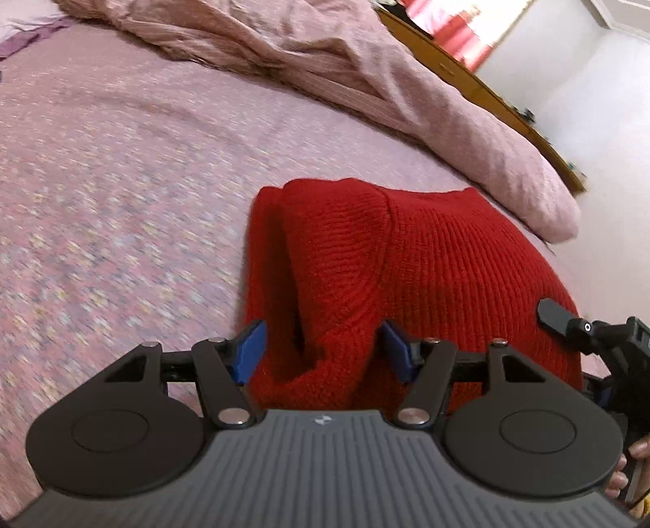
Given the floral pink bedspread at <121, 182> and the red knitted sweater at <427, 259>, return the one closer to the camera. red knitted sweater
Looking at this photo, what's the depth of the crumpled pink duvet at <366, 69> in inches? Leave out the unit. 18.8
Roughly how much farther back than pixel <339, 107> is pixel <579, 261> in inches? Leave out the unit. 36.3
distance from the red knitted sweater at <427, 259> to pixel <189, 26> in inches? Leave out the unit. 21.3
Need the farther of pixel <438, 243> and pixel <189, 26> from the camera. pixel <189, 26>
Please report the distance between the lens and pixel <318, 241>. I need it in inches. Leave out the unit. 6.3
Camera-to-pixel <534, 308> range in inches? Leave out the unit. 5.8
